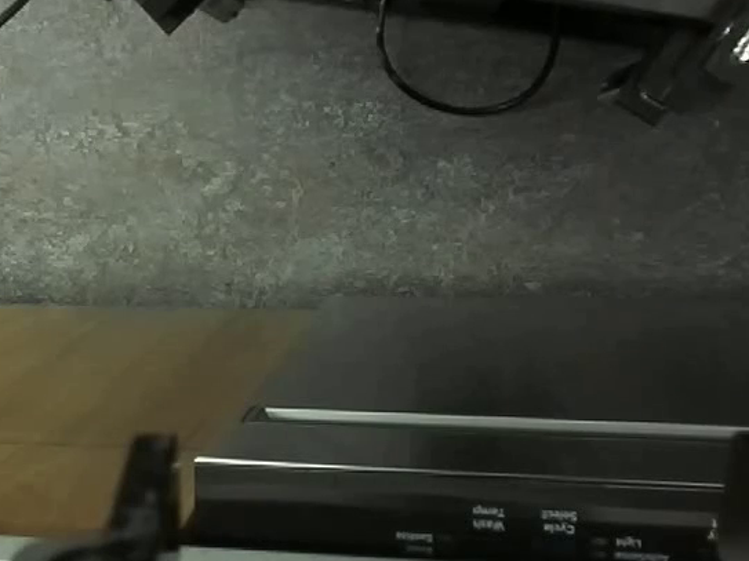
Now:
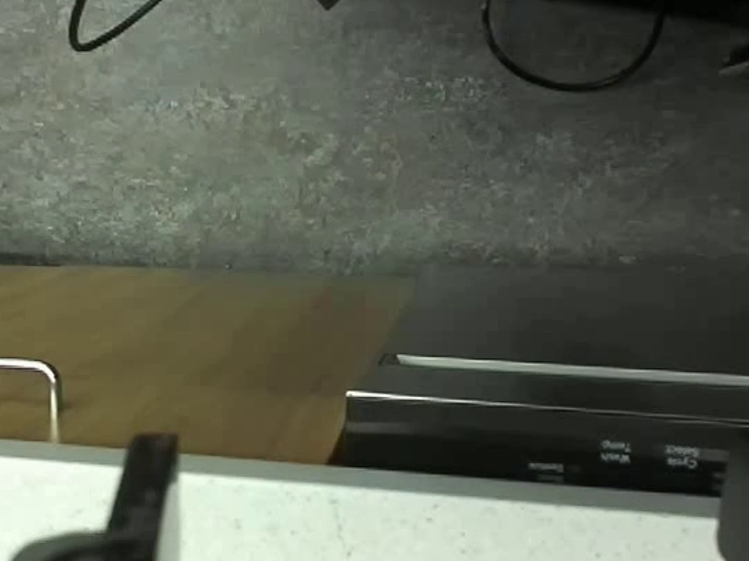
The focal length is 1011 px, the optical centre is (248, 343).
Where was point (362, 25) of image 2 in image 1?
[256, 49]
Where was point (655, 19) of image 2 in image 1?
[550, 42]
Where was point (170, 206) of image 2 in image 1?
[64, 239]
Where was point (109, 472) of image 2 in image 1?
out of view
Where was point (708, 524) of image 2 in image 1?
out of view
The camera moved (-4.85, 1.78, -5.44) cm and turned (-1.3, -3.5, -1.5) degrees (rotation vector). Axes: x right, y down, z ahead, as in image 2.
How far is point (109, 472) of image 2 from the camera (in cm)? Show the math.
Same point in image 1: out of view, so can't triangulate
Depth ≈ 50.0 cm
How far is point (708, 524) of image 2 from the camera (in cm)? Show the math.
Same point in image 1: out of view, so can't triangulate
Depth ≈ 43.5 cm
